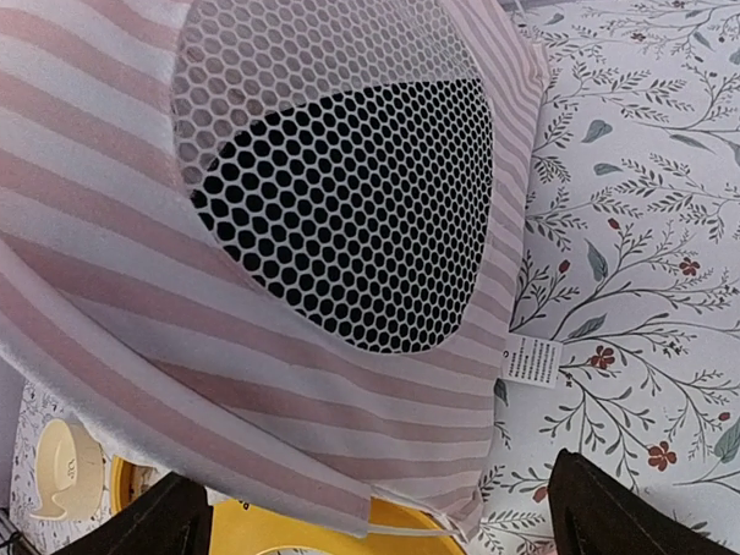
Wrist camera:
**Question:** How much farther off is the spot at (624, 10) than the spot at (537, 448)? Use inches. Answer in a sentence.
**Answer:** Depth difference is 3.7 inches.

**Question:** Which is farther away in this picture, the spot at (563, 495) or the small white label at (532, 358)? Answer in a sentence.
**Answer:** It would be the small white label at (532, 358).

**Question:** How far off is the small white label at (532, 358) from the spot at (624, 10)? Use inches. Tell me briefly.
**Answer:** Estimated: 15.1 inches.

**Question:** Is the spot at (108, 481) nearer to the point the photo was taken from than the spot at (688, 503)? Write 1 for yes and 0 for no.
**Answer:** 0

